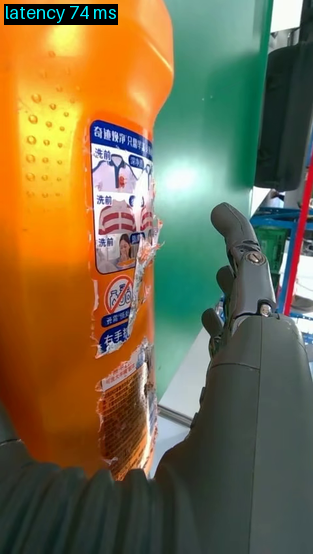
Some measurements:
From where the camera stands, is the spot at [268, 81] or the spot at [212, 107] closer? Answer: The spot at [212, 107]
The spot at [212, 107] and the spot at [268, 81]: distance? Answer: 11.3 in
